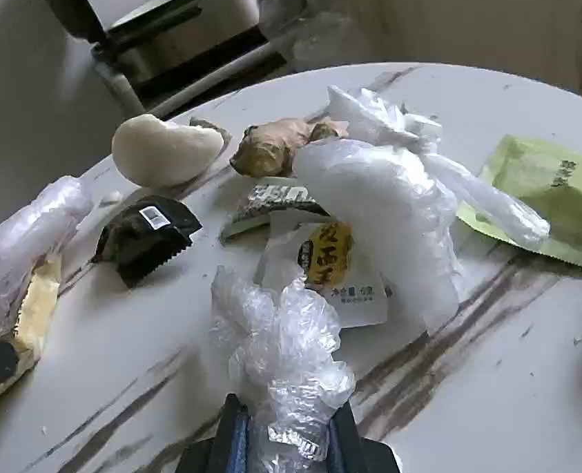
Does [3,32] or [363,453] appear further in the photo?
[3,32]

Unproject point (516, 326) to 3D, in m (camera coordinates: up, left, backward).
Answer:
(-0.030, -0.082, -0.137)

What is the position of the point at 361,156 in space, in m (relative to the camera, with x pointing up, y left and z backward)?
(0.025, -0.021, -0.127)

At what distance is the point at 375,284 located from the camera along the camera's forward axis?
0.513 feet

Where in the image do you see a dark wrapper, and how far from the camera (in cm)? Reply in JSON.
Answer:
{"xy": [149, 237], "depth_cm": 20.6}

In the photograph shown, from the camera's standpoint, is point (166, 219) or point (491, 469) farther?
point (166, 219)

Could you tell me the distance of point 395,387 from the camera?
0.448 feet

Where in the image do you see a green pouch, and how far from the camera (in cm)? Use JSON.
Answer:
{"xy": [563, 203], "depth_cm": 15.1}

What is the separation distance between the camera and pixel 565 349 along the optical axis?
124 millimetres

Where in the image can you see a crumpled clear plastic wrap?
(280,341)

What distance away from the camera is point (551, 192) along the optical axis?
0.16 meters

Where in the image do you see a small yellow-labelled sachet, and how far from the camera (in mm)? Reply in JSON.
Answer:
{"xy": [335, 265], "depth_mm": 168}

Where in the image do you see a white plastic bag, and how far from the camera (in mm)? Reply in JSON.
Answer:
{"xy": [391, 189], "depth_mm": 123}

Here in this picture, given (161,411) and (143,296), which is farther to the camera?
(143,296)

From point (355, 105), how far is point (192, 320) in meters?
0.12

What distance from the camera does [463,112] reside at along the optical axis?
234mm

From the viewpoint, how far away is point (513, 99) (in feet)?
0.76

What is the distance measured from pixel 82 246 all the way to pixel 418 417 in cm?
24.1

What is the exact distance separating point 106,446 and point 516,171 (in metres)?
0.22

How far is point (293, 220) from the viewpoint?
197 mm

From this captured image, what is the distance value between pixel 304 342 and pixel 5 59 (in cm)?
111.5

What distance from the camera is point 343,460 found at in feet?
0.27
